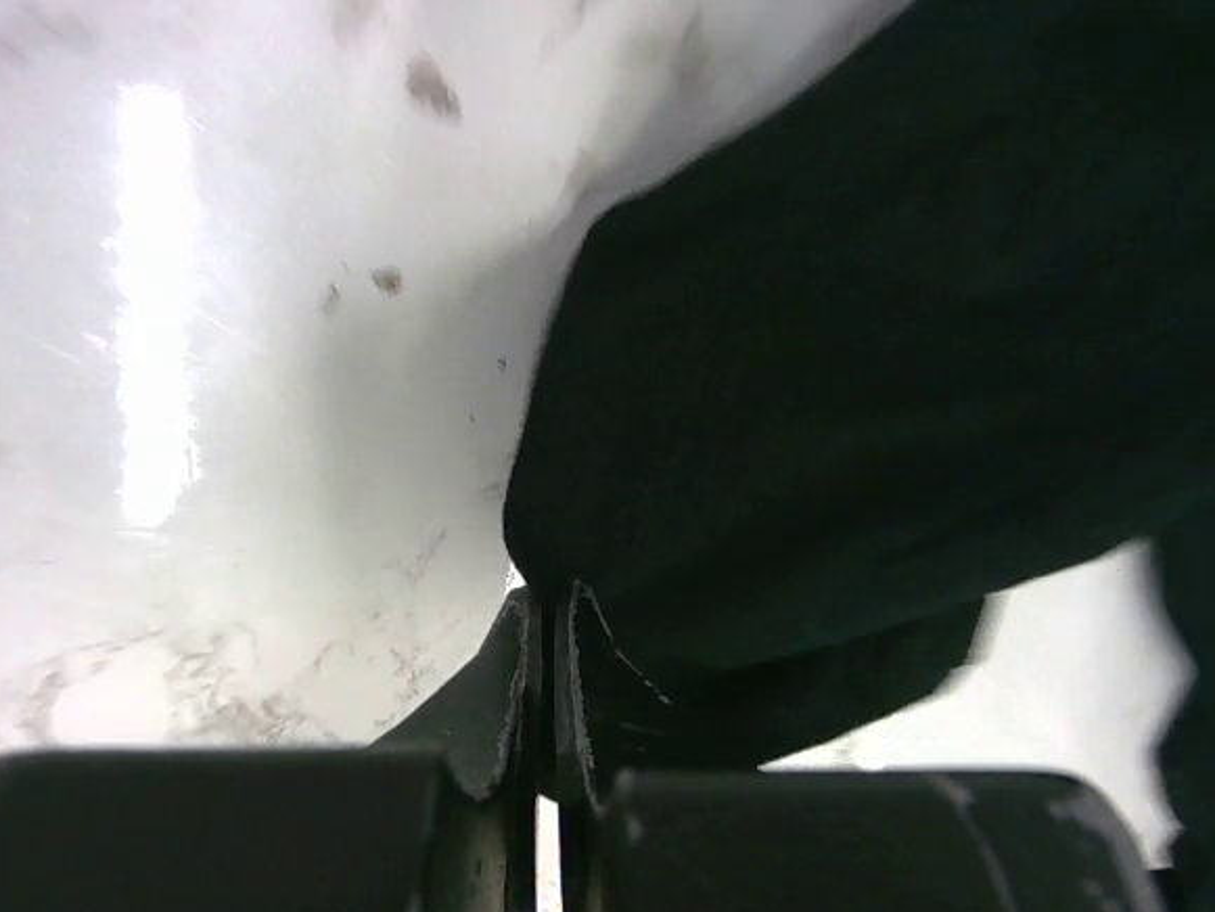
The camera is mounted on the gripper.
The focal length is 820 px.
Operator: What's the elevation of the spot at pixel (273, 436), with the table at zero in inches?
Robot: The spot at pixel (273, 436) is 0.0 inches above the table.
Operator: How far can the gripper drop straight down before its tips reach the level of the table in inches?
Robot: The fingertips are 1.4 inches off the table.
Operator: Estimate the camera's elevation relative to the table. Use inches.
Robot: The lens's height over the table is 6.3 inches.
